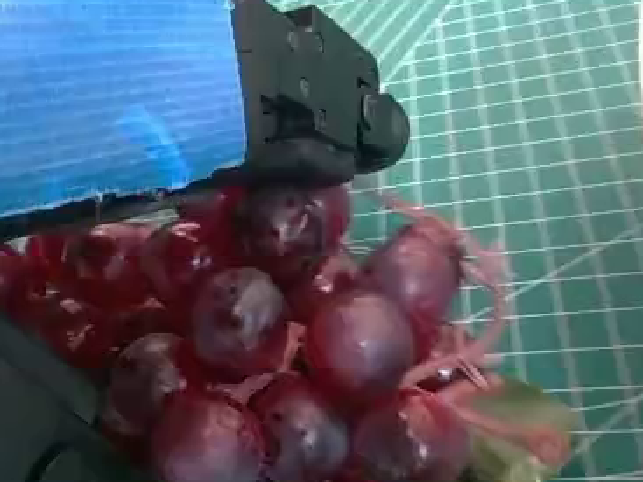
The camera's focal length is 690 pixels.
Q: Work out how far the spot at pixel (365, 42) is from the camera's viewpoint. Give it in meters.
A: That's 0.257 meters.
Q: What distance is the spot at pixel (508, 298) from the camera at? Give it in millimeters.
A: Depth: 160 millimeters.
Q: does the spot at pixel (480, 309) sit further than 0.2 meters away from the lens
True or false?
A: False.
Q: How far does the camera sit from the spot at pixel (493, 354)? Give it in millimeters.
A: 150 millimeters from the camera.
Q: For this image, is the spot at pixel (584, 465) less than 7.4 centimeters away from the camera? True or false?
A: False.
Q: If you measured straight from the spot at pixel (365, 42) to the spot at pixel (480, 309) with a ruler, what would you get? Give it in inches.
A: ~5.2 inches
